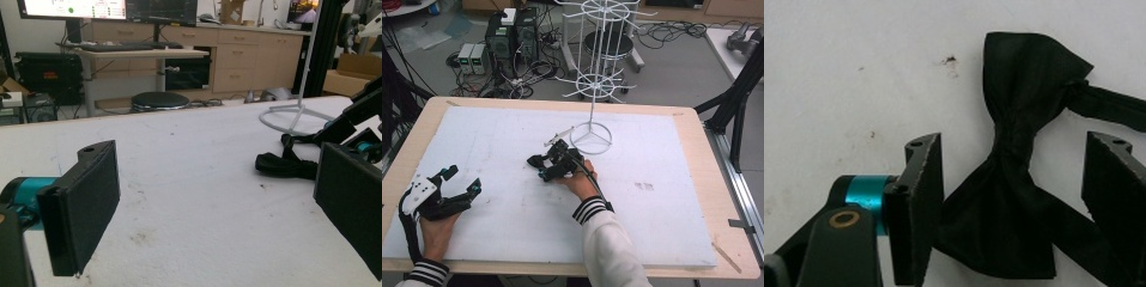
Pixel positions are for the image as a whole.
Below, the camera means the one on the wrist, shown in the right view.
For the point at column 887, row 49 and the point at column 773, row 244, whose distance to the camera is larger? The point at column 887, row 49, I'd say.
How much distance separates the camera from the point at column 1009, row 12? I need it in cm. Its depth is about 16.3 centimetres.
how far is the point at column 847, row 96 from the point at column 1036, row 141 in real life
I need it in cm. About 9.0 centimetres, straight-line.
The point at column 845, row 257 and the point at column 847, row 96: which one is nearer to the camera? Should be the point at column 845, row 257.
For this image, determine the depth of the point at column 936, row 118. I need it in cm. 14.7 centimetres from the camera.
From the camera, how far is the point at column 1036, row 141? I need it in cm. Roughly 13.5 centimetres.
